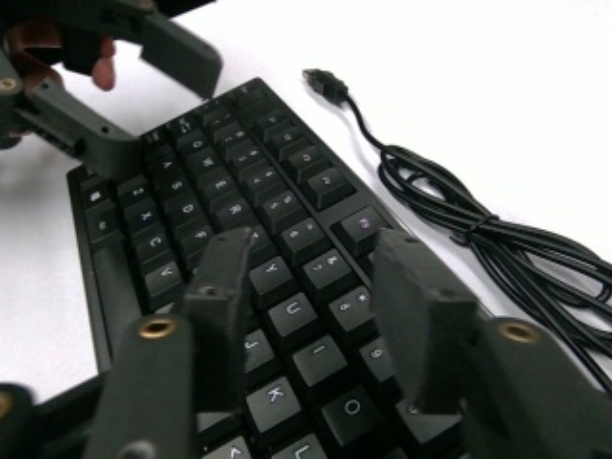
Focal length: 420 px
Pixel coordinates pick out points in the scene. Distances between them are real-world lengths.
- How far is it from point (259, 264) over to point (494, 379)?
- It comes to 10.9 centimeters.
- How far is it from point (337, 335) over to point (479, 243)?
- It comes to 6.8 centimeters.
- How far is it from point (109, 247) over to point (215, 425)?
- It comes to 9.8 centimeters.
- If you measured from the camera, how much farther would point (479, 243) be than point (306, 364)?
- Around 3.4 centimeters deeper.
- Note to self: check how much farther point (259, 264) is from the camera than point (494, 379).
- Around 9.9 centimeters, I think.
